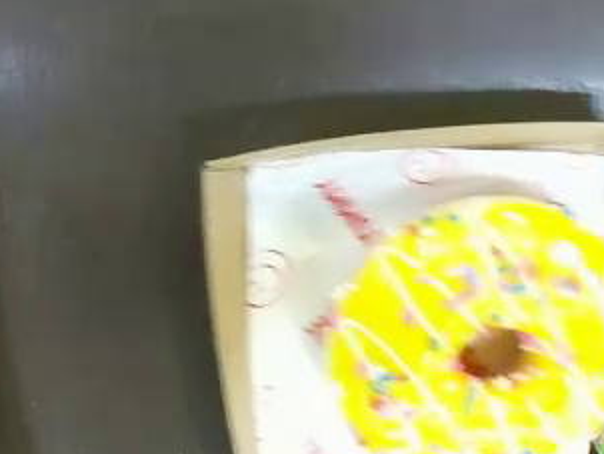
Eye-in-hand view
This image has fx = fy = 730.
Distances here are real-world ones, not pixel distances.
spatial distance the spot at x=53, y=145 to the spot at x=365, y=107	4 inches.
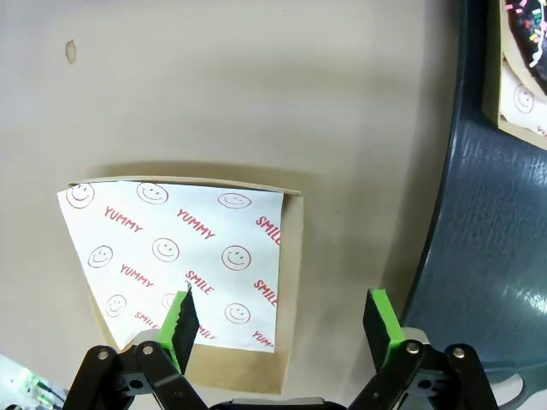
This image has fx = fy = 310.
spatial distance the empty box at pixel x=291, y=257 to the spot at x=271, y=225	1 inch.
